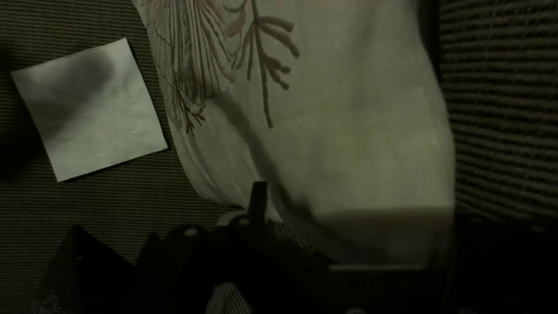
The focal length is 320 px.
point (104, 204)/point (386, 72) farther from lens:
point (104, 204)
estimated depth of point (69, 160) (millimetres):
476
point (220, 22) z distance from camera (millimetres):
192
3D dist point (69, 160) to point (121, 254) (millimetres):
165
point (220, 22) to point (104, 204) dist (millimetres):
415
